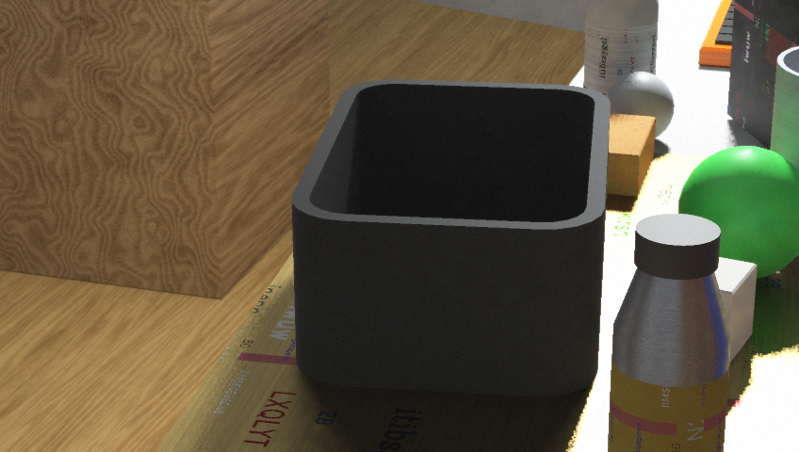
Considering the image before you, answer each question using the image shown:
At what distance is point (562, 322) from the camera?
79.4 centimetres

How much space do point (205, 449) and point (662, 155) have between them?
0.425 meters

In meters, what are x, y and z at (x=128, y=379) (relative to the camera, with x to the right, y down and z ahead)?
(-0.427, 0.243, 2.888)

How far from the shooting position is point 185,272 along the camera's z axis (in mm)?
3166

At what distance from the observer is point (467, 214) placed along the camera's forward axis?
986 millimetres

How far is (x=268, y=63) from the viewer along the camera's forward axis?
3245 millimetres

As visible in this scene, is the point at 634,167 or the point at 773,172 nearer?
the point at 773,172

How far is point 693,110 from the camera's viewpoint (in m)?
1.174

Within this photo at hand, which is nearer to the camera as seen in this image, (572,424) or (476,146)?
(572,424)

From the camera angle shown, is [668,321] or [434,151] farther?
[434,151]

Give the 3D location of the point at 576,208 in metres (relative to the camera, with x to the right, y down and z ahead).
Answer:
(0.094, -0.009, 0.972)

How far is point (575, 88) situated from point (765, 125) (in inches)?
7.60

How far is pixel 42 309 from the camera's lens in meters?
3.134

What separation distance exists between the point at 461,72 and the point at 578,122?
3428 millimetres

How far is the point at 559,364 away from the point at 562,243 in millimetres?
58

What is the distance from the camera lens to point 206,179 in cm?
308.4

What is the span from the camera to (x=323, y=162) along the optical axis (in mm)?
853
